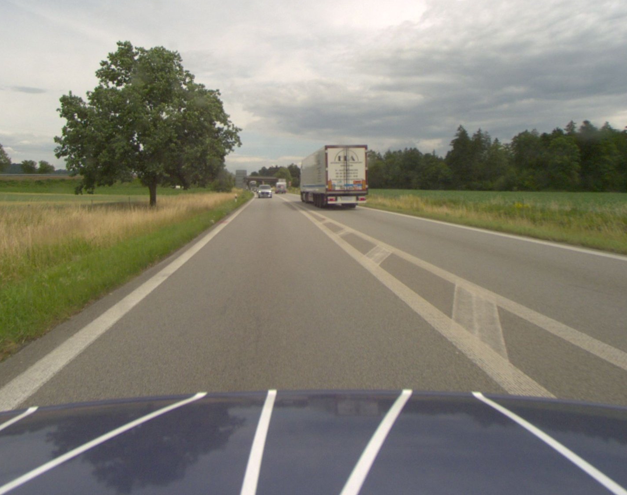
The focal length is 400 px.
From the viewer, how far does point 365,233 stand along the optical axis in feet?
44.7

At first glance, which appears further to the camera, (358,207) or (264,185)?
(264,185)

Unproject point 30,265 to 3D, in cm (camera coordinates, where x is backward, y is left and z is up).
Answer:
(-821, 616, -42)

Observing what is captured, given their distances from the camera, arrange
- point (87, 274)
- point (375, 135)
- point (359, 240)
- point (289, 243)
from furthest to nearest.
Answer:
1. point (375, 135)
2. point (359, 240)
3. point (289, 243)
4. point (87, 274)

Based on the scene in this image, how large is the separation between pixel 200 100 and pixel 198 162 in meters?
6.05

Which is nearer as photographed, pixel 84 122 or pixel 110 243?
pixel 110 243

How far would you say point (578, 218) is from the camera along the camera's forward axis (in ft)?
70.1

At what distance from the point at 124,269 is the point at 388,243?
7.01 m

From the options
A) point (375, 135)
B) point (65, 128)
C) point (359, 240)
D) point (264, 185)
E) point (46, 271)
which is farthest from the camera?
point (264, 185)

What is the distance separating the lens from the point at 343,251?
998 centimetres

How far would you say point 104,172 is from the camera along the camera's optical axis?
22.7 meters

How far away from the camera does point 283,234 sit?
43.4ft

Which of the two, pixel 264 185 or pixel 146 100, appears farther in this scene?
pixel 264 185

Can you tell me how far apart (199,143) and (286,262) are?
21050 millimetres

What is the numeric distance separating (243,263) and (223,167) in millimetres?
21664

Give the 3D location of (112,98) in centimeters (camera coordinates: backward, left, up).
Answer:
(-2250, 1244, 910)

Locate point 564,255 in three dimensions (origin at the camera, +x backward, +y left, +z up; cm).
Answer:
(-952, -547, -12)

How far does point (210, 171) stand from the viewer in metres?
25.2

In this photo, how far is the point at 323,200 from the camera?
26115 millimetres

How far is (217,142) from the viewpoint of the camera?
2449 cm

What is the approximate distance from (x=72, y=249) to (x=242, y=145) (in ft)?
67.3

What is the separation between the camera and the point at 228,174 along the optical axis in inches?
1147

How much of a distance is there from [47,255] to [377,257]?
24.8 ft
